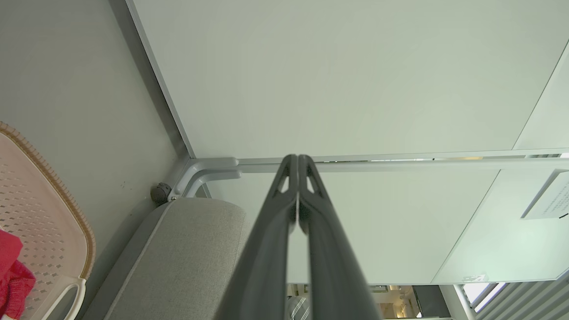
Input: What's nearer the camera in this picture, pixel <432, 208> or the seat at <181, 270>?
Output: The seat at <181, 270>.
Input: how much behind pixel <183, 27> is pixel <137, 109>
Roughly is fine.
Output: Roughly 4 in farther from the camera.
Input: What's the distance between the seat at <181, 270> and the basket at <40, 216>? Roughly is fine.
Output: Around 11 in, point to point.
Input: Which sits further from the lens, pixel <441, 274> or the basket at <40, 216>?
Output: It's pixel <441, 274>.
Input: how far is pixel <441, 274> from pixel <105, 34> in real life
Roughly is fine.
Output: Straight line: 71 in.
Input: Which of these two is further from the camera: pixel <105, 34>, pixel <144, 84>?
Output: Pixel <144, 84>, it's more distant.
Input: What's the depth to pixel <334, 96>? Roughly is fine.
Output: The depth is 28 in.
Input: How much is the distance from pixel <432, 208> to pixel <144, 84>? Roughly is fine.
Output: Just about 46 in.
